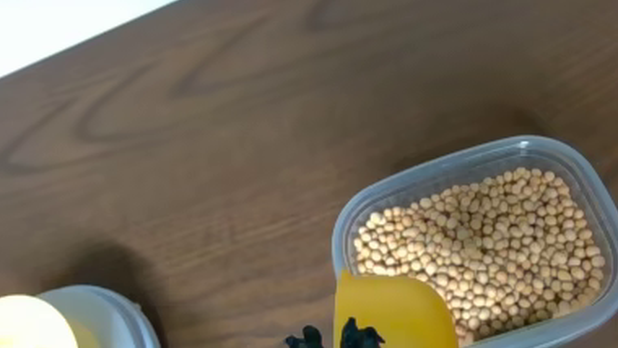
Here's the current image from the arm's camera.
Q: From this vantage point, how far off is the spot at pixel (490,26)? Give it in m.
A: around 0.433 m
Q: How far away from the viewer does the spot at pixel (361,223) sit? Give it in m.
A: around 0.335 m
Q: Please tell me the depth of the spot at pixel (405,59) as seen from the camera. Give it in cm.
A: around 44.1 cm
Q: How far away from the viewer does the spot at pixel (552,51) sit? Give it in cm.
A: around 41.1 cm
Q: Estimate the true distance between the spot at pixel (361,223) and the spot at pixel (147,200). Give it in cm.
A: around 20.9 cm
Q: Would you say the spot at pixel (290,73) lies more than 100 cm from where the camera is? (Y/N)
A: N
